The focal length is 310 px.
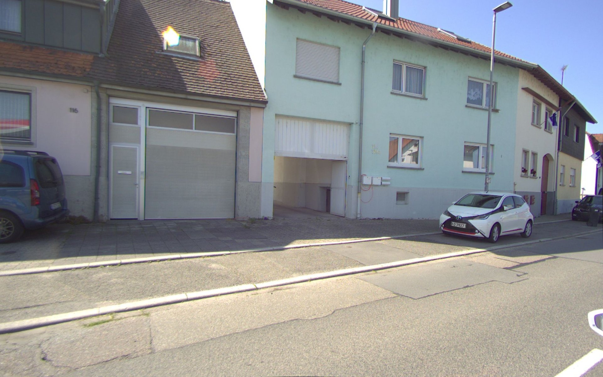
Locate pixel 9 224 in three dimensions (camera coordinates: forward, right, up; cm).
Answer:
(632, -601, -67)

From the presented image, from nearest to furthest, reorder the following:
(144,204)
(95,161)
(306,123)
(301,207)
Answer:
(95,161), (144,204), (306,123), (301,207)

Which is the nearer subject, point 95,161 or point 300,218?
point 95,161

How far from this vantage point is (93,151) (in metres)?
8.72

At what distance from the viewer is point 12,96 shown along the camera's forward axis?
840 centimetres

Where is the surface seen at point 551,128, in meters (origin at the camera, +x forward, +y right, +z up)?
(19.86, 15.89, 3.84)

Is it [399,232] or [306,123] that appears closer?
[399,232]

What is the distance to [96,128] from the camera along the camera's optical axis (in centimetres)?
876

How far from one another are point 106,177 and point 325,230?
6693 mm

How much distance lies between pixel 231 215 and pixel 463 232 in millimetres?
7404

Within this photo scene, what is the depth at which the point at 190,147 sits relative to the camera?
10082mm

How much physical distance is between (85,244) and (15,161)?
88.4 inches

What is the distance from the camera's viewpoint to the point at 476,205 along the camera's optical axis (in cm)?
945

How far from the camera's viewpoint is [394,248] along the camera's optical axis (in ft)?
24.4

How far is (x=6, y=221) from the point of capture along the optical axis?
247 inches

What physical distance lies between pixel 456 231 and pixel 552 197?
633 inches

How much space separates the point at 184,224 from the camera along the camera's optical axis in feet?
28.0

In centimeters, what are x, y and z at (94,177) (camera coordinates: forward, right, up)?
(873, -590, 38)

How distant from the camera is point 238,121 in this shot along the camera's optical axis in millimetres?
10241

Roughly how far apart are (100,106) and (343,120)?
805cm

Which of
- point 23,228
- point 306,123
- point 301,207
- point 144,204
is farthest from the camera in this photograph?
point 301,207

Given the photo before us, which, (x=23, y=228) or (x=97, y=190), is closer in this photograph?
(x=23, y=228)

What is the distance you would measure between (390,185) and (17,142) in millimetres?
12021
